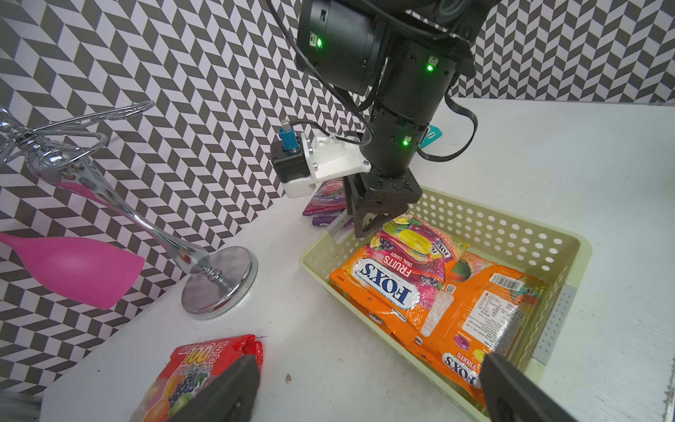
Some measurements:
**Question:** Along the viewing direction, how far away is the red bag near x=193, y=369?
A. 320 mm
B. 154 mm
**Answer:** A. 320 mm

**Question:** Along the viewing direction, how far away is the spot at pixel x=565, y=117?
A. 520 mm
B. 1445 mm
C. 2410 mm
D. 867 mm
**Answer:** A. 520 mm

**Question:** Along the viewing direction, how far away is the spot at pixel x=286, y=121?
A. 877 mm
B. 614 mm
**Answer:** B. 614 mm

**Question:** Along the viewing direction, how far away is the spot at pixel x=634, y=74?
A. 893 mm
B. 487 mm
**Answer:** B. 487 mm

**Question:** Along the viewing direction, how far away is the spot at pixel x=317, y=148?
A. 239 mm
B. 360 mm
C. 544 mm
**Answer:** A. 239 mm

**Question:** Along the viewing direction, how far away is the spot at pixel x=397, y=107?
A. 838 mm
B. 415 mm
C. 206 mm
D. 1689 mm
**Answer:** C. 206 mm

